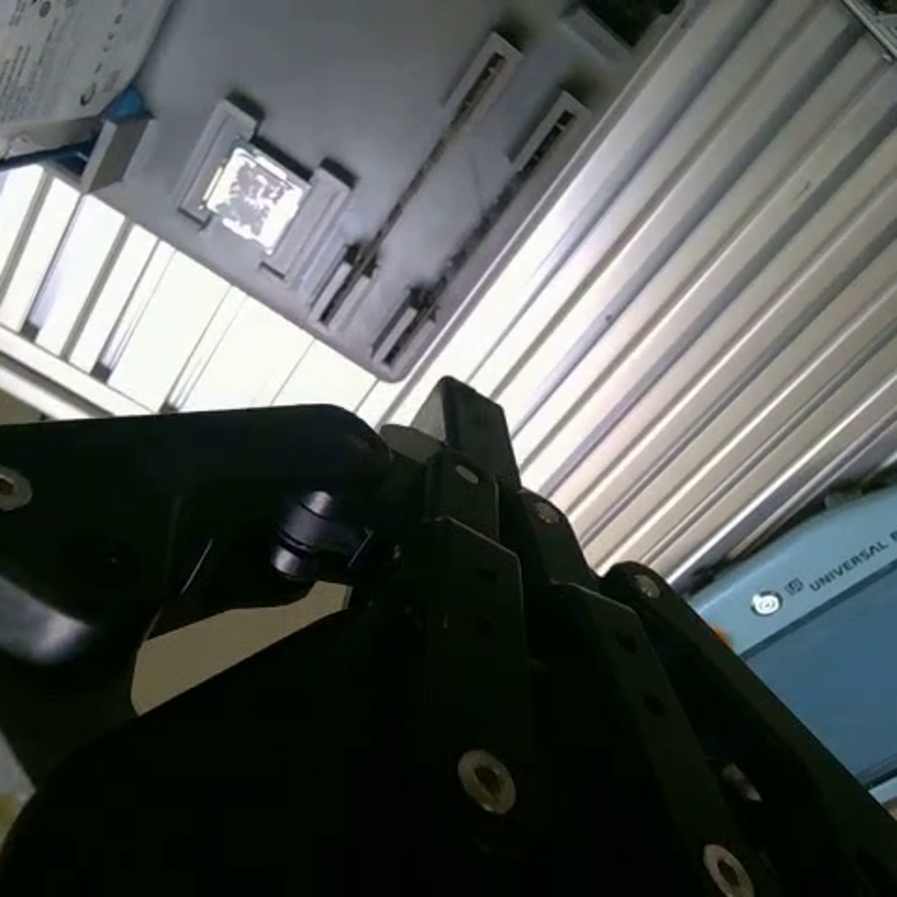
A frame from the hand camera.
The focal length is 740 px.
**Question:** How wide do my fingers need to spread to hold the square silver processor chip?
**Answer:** 3.7 centimetres

